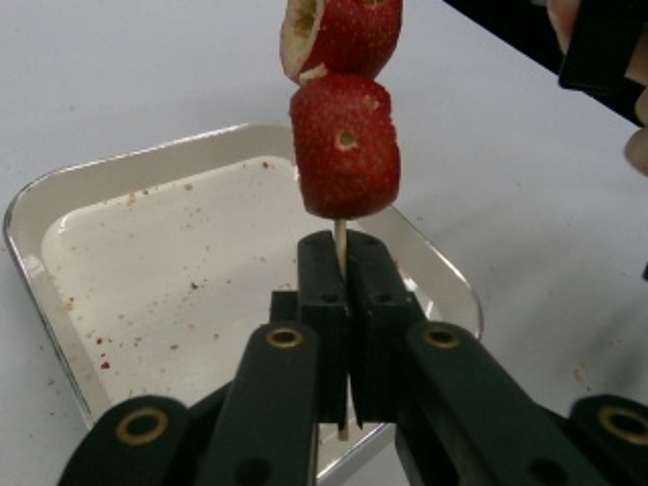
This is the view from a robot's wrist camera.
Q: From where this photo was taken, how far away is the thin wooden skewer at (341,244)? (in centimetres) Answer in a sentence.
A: From the viewpoint of this photo, the thin wooden skewer at (341,244) is 9.6 cm away.
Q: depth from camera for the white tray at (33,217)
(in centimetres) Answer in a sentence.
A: The camera's distance to the white tray at (33,217) comes out to 16.3 cm.
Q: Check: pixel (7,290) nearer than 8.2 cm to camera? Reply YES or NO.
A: NO
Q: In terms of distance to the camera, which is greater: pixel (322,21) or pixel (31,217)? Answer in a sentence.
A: Out of pixel (322,21) and pixel (31,217), the one further from the camera is pixel (31,217).
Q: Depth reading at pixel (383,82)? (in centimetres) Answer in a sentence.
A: The depth of pixel (383,82) is 33.7 cm.
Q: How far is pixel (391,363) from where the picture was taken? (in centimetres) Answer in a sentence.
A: The range from the camera to pixel (391,363) is 7.7 cm.
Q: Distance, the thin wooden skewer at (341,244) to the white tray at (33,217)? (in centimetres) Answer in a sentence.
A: The distance from the thin wooden skewer at (341,244) to the white tray at (33,217) is 13.5 cm.
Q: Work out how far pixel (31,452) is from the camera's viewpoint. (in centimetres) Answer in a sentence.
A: In this image, the depth of pixel (31,452) is roughly 12.3 cm.
